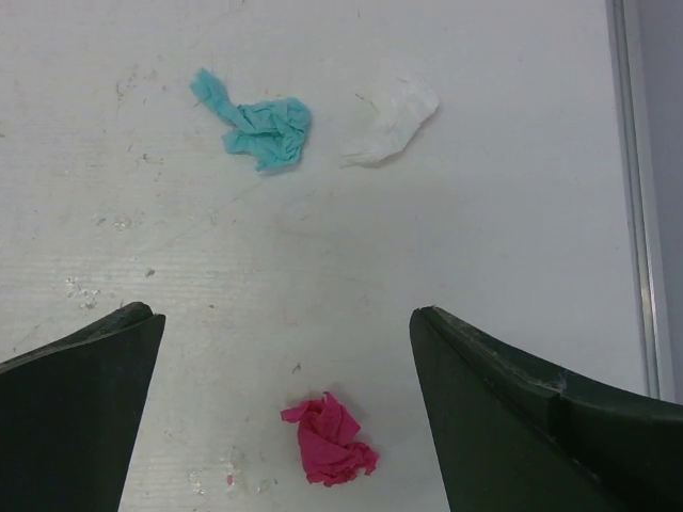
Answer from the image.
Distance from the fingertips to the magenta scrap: 142 mm.
